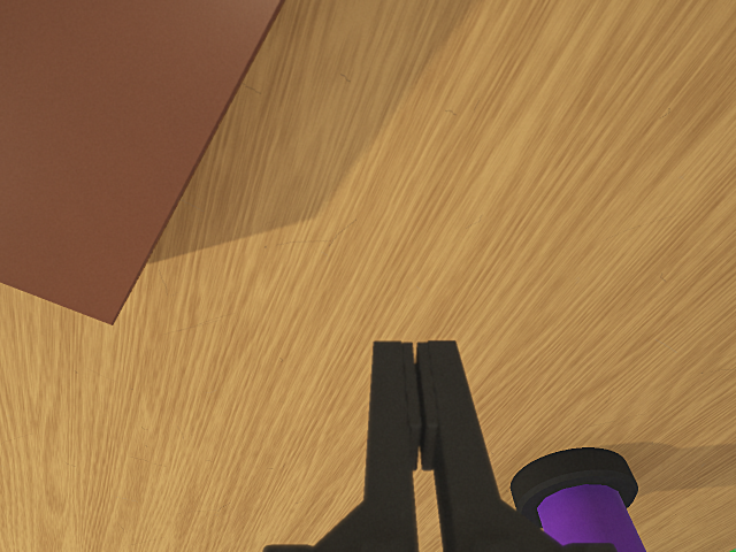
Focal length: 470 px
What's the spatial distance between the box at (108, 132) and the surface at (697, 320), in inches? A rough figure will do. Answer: 12 in
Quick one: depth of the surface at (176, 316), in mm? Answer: 242 mm
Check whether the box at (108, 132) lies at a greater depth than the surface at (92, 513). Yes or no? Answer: No
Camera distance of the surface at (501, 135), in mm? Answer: 189 mm
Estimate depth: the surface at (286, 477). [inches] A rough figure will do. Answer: 14 in
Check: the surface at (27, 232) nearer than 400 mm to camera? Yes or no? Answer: Yes
